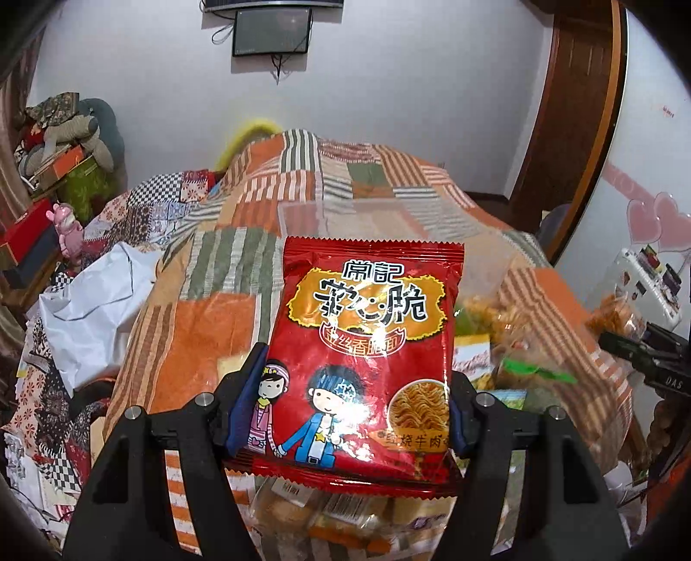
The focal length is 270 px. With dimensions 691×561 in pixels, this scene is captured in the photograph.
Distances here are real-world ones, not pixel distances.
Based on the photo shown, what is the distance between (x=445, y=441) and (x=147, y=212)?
1.019 metres

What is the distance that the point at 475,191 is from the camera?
2026 millimetres

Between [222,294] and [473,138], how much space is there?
6.729ft

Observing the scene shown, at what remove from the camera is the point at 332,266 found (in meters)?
0.118

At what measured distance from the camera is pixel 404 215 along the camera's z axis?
1.839 ft

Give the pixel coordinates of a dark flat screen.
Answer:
[271,30]

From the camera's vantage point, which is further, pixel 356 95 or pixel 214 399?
pixel 356 95

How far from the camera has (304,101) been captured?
1.240m

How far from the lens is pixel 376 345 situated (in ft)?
0.306

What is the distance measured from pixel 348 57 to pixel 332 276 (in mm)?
1579

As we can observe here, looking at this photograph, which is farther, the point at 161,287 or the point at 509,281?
the point at 509,281

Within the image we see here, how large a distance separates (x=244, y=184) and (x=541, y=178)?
7.169 feet

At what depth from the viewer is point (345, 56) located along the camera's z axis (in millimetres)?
1091

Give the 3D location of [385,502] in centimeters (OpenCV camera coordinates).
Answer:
(2.4, 14.2, 12.3)

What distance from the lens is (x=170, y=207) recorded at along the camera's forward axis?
76.3cm

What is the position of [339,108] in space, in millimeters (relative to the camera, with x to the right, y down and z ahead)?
(-40, -991, 1322)

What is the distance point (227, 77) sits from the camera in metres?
1.005

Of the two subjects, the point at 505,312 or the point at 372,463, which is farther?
the point at 505,312

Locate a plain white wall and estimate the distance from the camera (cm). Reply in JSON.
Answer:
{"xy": [410, 108], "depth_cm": 140.0}
